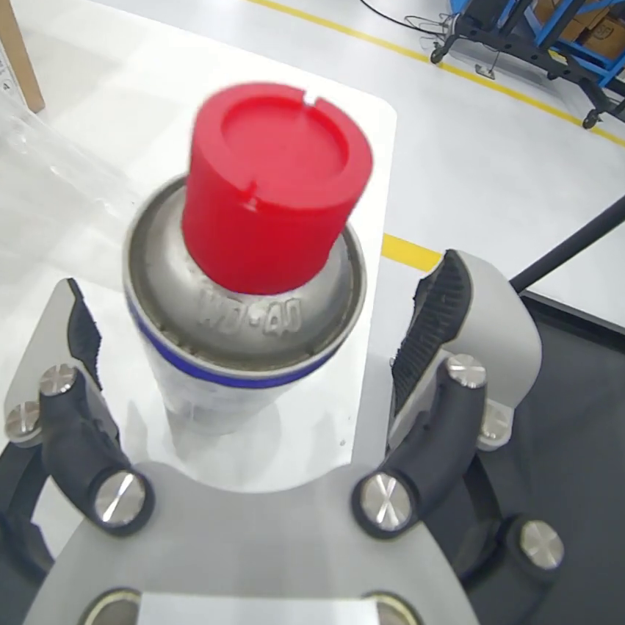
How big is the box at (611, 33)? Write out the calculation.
True size ≈ 24.3 cm
Edge pixels: (596, 53), (622, 21)
Apparent size = sqrt((622 - 596)^2 + (53 - 21)^2) = 41 px
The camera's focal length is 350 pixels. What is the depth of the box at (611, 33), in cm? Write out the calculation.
Distance from the camera = focal length * true size / apparent size = 350 * 24.3 / 41 = 207.4 cm
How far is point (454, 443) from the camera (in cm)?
6.5
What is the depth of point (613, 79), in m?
2.320
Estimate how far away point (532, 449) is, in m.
0.427
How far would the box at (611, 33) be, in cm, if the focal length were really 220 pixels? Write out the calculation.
Distance from the camera = focal length * true size / apparent size = 220 * 24.3 / 41 = 130.4 cm
